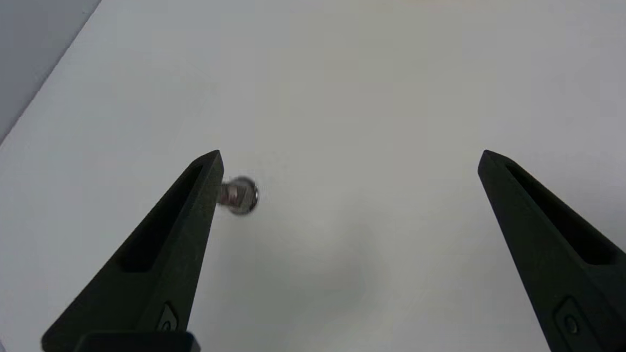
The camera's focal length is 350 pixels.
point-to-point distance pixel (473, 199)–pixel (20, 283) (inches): 19.9
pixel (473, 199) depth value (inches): 10.1
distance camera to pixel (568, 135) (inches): 9.4
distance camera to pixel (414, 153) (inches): 10.9
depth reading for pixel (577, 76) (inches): 9.4
